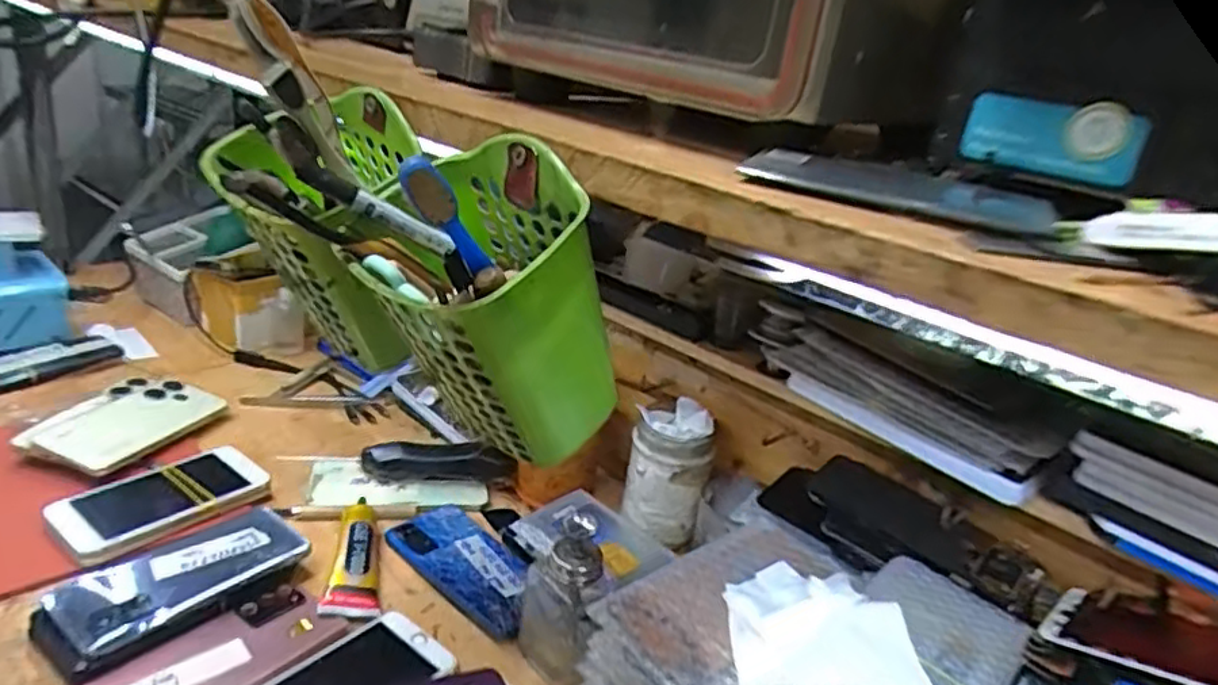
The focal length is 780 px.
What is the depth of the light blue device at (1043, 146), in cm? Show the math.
Edge pixels: (968, 115), (1142, 153)
Physical size across the line of sight ≈ 6.8 cm
Size in pixels = √((1142 − 968)² + (153 − 115)²) = 178 px
Distance from the camera = focal length × physical size / size in pixels = 780 × 6.8 / 178 = 29.8 cm
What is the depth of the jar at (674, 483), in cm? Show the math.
Edge pixels: (688, 397), (658, 542)
Physical size across the line of sight ≈ 13.7 cm
Size in pixels = √((688 − 658)² + (542 − 397)²) = 148 px
Distance from the camera = focal length × physical size / size in pixels = 780 × 13.7 / 148 = 72.2 cm
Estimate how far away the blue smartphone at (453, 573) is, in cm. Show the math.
Edge pixels: (396, 524), (516, 636)
Physical size across the line of sight ≈ 14.1 cm
Size in pixels = √((516 − 396)² + (636 − 524)²) = 164 px
Distance from the camera = focal length × physical size / size in pixels = 780 × 14.1 / 164 = 67.1 cm
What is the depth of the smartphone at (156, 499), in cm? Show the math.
Edge pixels: (56, 540), (266, 470)
Physical size across the line of sight ≈ 19.0 cm
Size in pixels = √((266 − 56)² + (540 − 470)²) = 221 px
Distance from the camera = focal length × physical size / size in pixels = 780 × 19.0 / 221 = 67.1 cm
